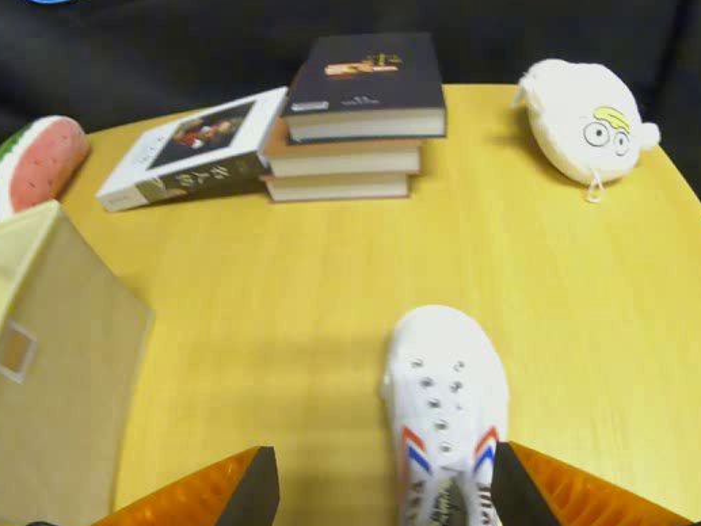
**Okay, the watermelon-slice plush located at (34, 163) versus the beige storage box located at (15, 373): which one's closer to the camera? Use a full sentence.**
Of the watermelon-slice plush located at (34, 163) and the beige storage box located at (15, 373), the lower depth value goes to the beige storage box.

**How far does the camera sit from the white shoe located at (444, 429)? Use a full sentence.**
The white shoe located at (444, 429) sits 25.3 cm from the camera.

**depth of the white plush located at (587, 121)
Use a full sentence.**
Seen from the camera, the white plush located at (587, 121) lies at a depth of 41.7 cm.

